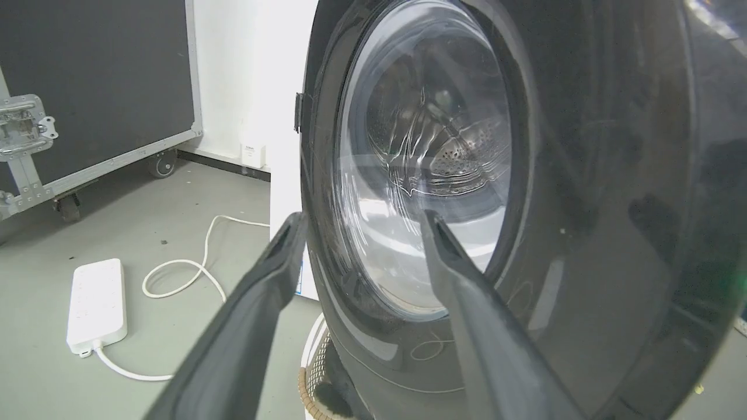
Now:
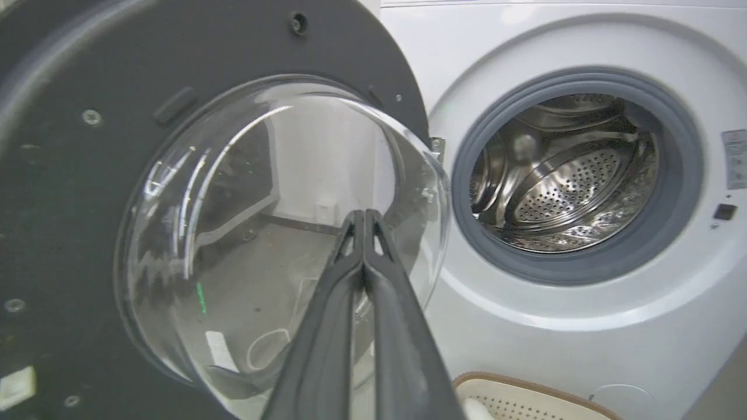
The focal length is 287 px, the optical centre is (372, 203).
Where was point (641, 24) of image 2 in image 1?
out of view
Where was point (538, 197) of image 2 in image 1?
[449, 153]
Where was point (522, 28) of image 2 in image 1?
out of view
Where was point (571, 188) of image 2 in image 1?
[476, 147]
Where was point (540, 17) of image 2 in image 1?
out of view
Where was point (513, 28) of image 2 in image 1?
out of view
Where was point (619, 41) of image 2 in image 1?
out of view
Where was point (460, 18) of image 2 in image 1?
out of view
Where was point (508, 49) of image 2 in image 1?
out of view
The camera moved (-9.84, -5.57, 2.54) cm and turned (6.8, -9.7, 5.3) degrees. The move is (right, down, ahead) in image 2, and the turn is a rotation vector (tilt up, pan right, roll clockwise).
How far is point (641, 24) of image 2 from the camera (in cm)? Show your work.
Match in image 1: out of view, so can't triangulate
Depth ≈ 32.4 cm
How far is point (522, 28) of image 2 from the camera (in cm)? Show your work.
Match in image 1: out of view, so can't triangulate
Depth ≈ 35.9 cm
